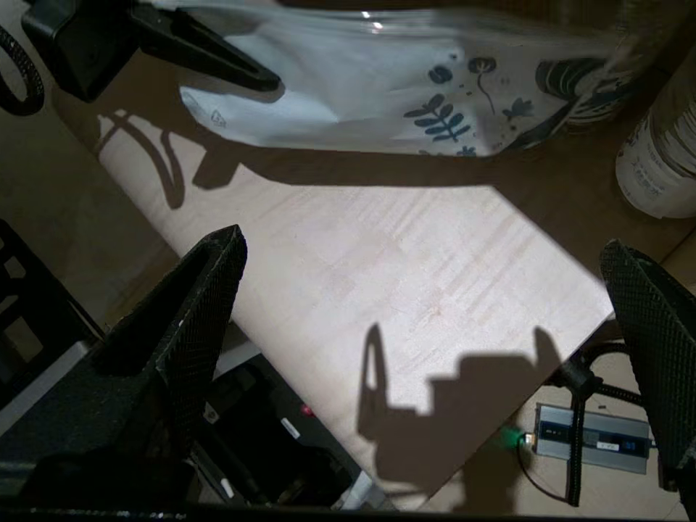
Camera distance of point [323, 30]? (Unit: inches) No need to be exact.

Approximately 9 in.

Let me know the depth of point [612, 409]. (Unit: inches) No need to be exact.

Approximately 39 in.

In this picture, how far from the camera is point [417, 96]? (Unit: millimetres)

Approximately 235 mm.

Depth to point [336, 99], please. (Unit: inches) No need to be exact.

Approximately 10 in.

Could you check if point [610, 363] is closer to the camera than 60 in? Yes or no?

Yes.

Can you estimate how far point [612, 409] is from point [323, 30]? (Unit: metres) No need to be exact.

Approximately 1.06 m.

